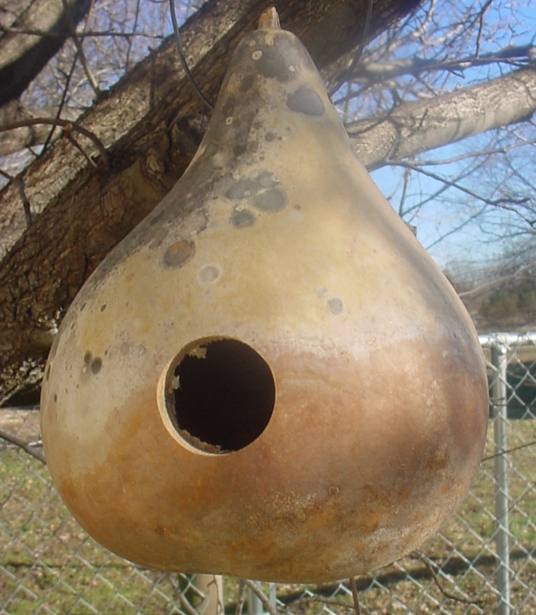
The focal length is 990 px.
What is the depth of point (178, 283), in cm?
47.0
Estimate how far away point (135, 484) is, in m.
0.461
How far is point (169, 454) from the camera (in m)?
0.453
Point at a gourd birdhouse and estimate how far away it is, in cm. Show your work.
Pixel: (265, 355)
Edges: (248, 574), (291, 36)
Size in the image = √((291 − 248)² + (574 − 36)²) = 540 px
True size ≈ 25.5 cm
Depth = focal length × true size ÷ size in the image = 990 × 25.5 ÷ 540 = 46.8 cm
